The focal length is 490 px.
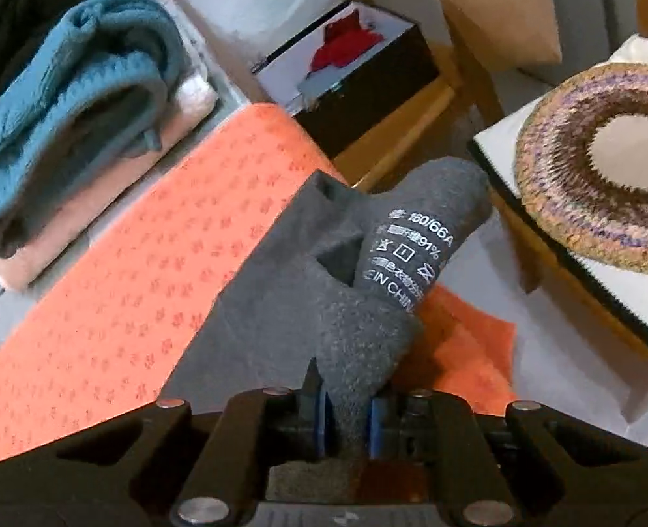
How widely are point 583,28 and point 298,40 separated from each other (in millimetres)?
628

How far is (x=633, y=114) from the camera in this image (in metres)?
0.55

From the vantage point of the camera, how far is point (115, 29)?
12.44 inches

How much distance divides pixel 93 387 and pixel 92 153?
189mm

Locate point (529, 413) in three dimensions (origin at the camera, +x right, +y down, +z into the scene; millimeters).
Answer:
(37, 28, 81)

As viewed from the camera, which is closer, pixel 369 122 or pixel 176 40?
pixel 176 40

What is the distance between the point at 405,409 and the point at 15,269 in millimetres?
466

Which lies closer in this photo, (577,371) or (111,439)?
(111,439)

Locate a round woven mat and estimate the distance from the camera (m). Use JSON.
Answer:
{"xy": [629, 165], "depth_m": 0.523}

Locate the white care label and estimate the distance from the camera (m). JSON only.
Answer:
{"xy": [412, 259], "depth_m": 0.152}

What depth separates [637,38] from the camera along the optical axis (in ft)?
1.92

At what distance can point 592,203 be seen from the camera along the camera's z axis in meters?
0.53

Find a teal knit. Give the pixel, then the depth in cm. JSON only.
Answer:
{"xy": [58, 111], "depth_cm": 32.3}

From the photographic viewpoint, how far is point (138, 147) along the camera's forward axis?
380mm

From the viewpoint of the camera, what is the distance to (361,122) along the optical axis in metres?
0.79

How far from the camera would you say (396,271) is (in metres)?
0.15

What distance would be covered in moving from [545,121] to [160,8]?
0.53 m

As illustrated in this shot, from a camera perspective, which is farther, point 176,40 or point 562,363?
point 562,363

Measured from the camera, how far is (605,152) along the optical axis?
0.55m

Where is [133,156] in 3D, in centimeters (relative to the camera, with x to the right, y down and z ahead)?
(-16.4, -9.0, 38.7)
